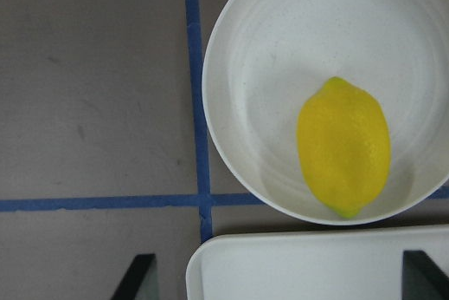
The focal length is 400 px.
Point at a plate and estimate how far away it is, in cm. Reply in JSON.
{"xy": [315, 22], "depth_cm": 29.2}
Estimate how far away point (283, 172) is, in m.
0.307
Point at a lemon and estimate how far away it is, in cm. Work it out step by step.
Location: (343, 145)
Endpoints: (303, 104), (383, 187)
Span in pixels = sqrt((383 - 303)^2 + (187 - 104)^2) = 115 px
True span ≈ 7.3 cm
Depth = focal length * true span / span in pixels = 400 * 7.3 / 115 = 25.4 cm
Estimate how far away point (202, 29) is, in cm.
29.8
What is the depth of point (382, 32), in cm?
29.2
